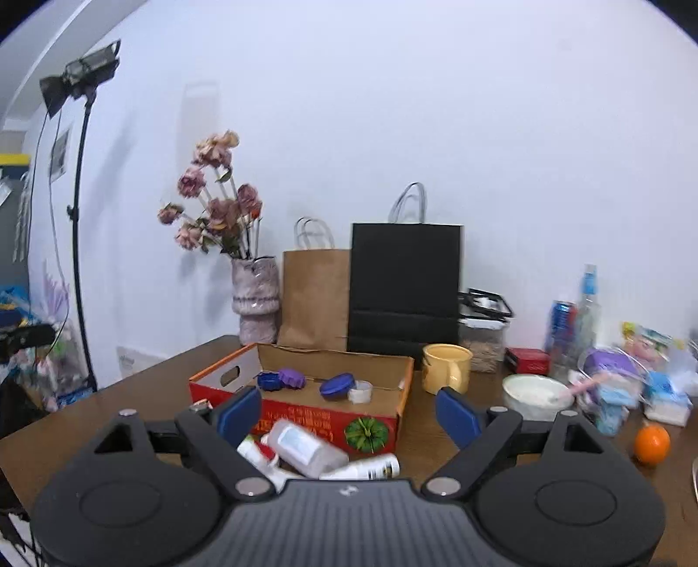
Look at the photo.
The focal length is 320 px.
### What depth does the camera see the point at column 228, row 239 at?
79.9cm

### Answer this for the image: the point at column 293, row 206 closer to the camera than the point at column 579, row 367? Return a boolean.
False

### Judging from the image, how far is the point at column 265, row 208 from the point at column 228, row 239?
15.9cm

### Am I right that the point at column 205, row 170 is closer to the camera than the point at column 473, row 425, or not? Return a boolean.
False

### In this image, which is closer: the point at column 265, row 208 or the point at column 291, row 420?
The point at column 291, row 420

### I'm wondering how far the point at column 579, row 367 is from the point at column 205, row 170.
116.9cm

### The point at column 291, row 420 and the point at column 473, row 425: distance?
36.4cm

